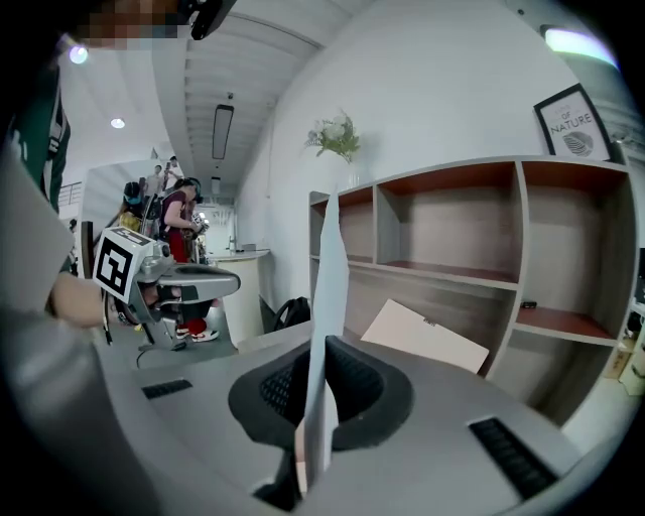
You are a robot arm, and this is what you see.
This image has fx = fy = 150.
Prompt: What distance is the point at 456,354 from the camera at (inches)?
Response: ~9.5in.

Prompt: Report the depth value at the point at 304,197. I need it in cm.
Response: ~90.2cm.

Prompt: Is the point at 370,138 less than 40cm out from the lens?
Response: No.

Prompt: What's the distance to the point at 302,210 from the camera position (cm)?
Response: ~93.1cm.

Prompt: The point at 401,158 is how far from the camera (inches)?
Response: ~16.5in.

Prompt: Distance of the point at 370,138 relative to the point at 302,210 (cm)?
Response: ~56.5cm.

